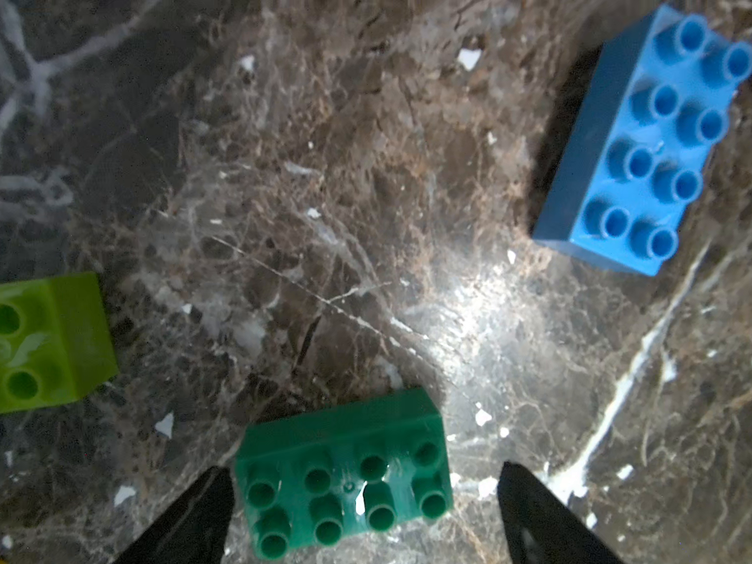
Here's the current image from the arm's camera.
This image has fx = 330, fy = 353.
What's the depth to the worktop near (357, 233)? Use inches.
4.4 inches
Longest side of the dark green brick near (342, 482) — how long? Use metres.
0.062 metres
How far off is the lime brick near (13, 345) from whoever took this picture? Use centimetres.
8.5 centimetres
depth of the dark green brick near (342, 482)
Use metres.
0.101 metres
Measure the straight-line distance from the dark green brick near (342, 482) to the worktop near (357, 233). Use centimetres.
7.3 centimetres
